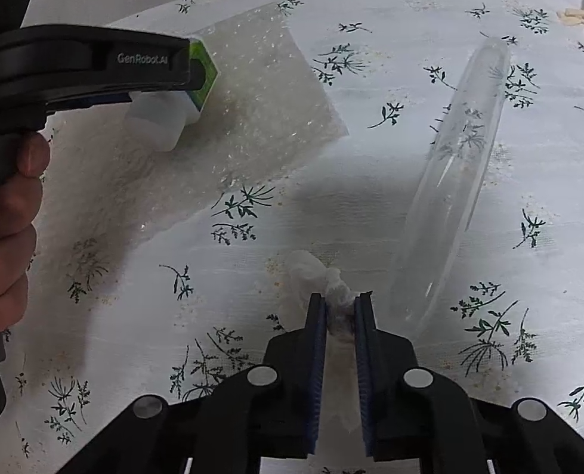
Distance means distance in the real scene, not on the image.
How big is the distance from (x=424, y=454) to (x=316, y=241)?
120 millimetres

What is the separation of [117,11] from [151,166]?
0.269m

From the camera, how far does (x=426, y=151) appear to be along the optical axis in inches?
7.19

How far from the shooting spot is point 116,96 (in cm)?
19.2

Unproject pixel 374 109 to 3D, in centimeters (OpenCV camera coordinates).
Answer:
(4.7, -7.5, 20.2)

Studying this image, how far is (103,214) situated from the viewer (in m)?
0.215

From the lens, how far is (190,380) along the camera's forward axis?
0.158m

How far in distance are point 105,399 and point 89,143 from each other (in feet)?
0.613

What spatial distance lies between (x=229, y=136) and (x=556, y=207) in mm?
190

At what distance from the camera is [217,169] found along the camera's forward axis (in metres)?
0.206

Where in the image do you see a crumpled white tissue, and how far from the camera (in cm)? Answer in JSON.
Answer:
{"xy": [308, 272], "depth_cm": 14.9}

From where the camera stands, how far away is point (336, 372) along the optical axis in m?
0.147

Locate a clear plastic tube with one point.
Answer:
(454, 186)

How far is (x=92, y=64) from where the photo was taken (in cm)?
9.5

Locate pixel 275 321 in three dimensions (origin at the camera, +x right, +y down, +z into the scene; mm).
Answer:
(-8, 38, 162)

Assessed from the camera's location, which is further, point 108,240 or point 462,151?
point 108,240

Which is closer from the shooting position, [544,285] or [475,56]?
[544,285]

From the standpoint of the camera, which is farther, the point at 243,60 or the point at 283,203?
the point at 243,60

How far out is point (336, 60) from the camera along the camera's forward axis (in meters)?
0.228

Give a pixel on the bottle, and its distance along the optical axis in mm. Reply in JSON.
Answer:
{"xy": [158, 120], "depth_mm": 188}
